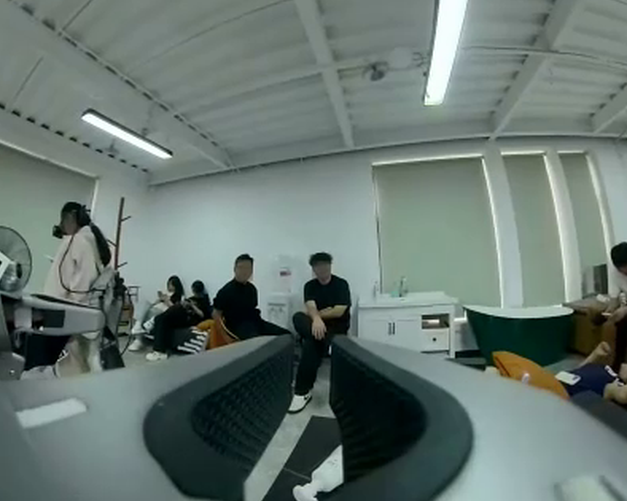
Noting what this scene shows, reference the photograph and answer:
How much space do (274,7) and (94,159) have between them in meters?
3.721

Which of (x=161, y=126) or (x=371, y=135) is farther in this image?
(x=371, y=135)

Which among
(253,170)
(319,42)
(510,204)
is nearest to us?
(319,42)

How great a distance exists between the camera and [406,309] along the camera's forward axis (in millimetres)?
2275

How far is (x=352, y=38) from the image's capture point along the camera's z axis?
4.683ft

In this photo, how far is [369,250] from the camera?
116.37 inches

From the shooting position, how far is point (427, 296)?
2556 millimetres

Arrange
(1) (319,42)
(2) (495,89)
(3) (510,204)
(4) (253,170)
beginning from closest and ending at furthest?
1. (1) (319,42)
2. (2) (495,89)
3. (3) (510,204)
4. (4) (253,170)

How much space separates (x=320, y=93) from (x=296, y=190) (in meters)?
1.400

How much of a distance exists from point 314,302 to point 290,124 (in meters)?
2.064

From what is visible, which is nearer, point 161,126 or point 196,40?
point 196,40

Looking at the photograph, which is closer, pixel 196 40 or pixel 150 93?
pixel 196 40

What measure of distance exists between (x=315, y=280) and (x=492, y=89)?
109.03 inches

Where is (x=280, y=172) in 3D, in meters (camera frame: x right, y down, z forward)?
(-0.474, -1.120, 3.339)

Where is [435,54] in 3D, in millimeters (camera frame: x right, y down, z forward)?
(848, -1320, 1235)

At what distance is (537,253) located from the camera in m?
2.423

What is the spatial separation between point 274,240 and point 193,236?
1.416 meters

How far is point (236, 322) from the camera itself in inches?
88.22

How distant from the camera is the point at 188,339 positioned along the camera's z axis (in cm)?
266.2

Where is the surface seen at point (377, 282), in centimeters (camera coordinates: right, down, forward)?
(74.6, 37.7, 277.0)

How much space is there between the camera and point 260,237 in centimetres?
331.9

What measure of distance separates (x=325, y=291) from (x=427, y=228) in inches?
59.89

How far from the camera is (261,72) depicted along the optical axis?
178.1cm
